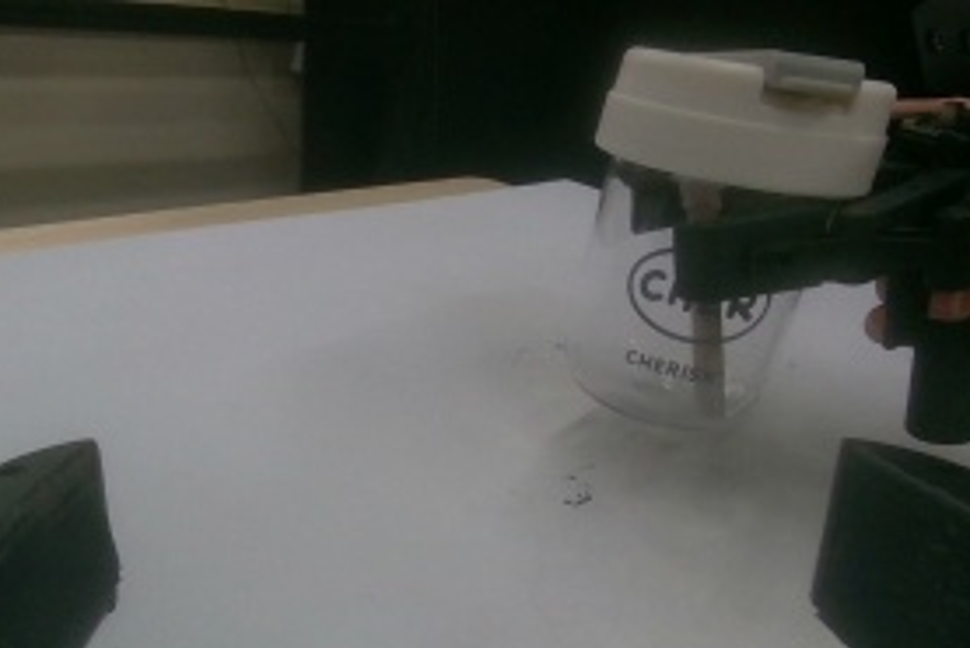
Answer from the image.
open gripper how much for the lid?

Something like 1.3 inches.

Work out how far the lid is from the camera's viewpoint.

About 8.0 inches from the camera.

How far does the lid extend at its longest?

Roughly 3.0 inches at its longest.

